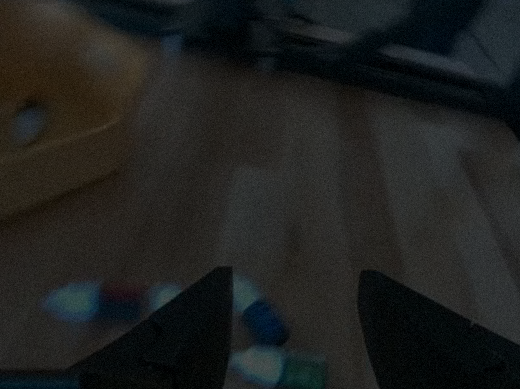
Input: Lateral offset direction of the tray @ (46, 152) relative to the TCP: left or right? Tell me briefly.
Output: Going by the photo, left.
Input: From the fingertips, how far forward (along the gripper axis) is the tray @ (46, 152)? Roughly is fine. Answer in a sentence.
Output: The tray @ (46, 152) is 140 millimetres ahead.
